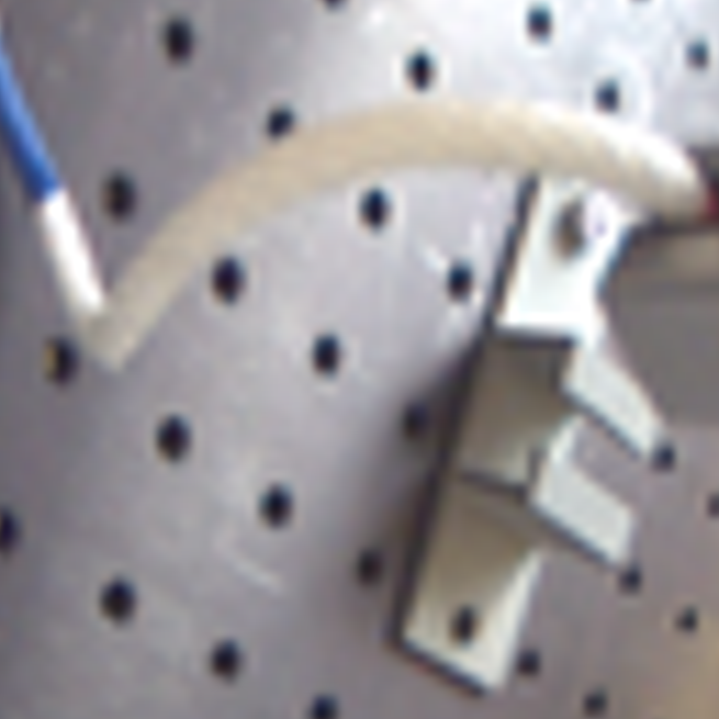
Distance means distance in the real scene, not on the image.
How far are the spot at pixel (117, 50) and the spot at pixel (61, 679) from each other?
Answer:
approximately 8.4 cm
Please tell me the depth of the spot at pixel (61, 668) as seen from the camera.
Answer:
approximately 20.2 cm
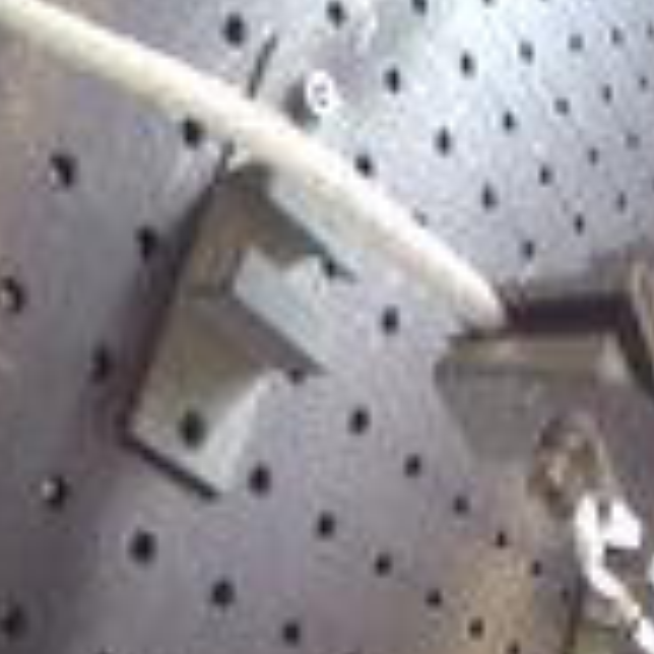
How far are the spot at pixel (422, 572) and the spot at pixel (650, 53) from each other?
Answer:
approximately 20.7 cm
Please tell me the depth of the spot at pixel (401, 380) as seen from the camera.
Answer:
approximately 21.5 cm
